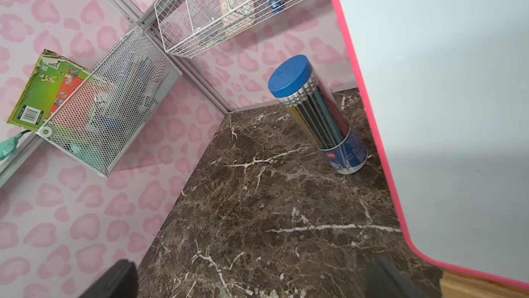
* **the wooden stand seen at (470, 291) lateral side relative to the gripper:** right
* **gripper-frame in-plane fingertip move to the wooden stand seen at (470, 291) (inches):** right: 7.6 and down: 5.1
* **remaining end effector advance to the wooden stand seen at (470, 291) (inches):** 3.1
